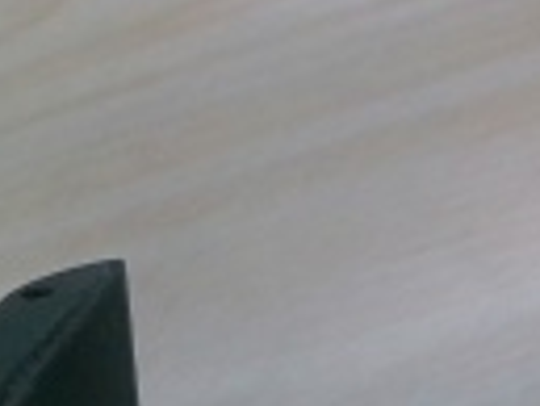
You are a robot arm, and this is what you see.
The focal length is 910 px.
How far does the point at (228, 23) lie from the point of view of this shot?
a) 94 mm
b) 286 mm
c) 54 mm
d) 164 mm
d
Range to the point at (140, 35)?
a) 97 mm
b) 163 mm
b
How far is the point at (10, 353) from me, looking through this camera?
a) 148 mm
b) 79 mm
b
Compute the depth of the point at (303, 123) in camera coordinates.
a) 108 mm
b) 154 mm
b
How far is the point at (357, 328) from where the picture was taken?
a) 137 mm
b) 76 mm
a
In this picture, how far from the camera is the point at (43, 177)?
a) 150 mm
b) 104 mm
c) 72 mm
a
How far apart are the point at (357, 328) and the point at (140, 35) in real space, point to point?
a) 36 mm
b) 65 mm
b
Distance of the point at (512, 265) from the lens?
a) 277 mm
b) 141 mm
c) 71 mm
b
